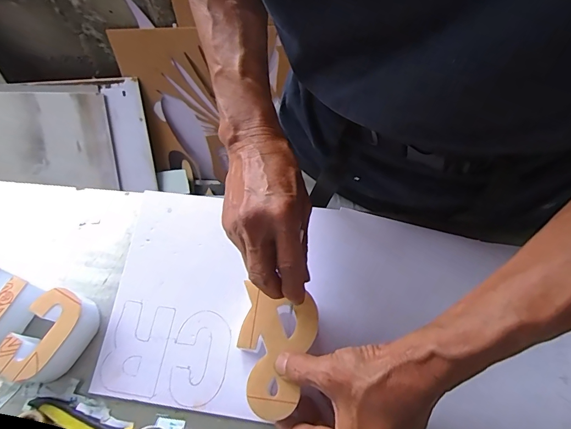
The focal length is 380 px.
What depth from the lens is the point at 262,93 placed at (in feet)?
1.058

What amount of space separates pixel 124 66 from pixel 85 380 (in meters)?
0.984

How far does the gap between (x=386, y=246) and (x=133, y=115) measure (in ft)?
3.258

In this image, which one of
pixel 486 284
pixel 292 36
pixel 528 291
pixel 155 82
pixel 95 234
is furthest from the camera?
pixel 155 82

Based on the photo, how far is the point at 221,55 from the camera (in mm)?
324

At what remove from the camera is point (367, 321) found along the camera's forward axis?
15.42 inches

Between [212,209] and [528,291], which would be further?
[212,209]

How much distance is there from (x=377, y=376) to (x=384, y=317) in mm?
145

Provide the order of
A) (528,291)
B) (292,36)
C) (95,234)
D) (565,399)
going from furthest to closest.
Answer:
(95,234) > (565,399) > (292,36) > (528,291)

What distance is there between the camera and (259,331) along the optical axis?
343 mm

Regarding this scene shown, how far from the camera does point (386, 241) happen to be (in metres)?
0.435

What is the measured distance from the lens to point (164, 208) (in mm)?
440

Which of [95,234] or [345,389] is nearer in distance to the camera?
[345,389]

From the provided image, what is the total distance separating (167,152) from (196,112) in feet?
0.559

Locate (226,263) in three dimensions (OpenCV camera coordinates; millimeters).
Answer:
(-66, 53, 417)

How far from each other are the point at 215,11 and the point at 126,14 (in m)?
0.839

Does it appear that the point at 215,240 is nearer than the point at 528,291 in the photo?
No

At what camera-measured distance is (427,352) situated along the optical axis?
0.248 metres

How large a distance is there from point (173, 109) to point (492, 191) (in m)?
1.060

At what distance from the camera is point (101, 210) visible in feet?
1.493

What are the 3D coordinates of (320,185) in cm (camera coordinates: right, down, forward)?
(3.8, -3.3, 41.2)

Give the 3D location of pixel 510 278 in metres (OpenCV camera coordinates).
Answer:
(0.141, 0.040, 0.240)

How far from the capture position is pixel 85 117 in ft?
3.725
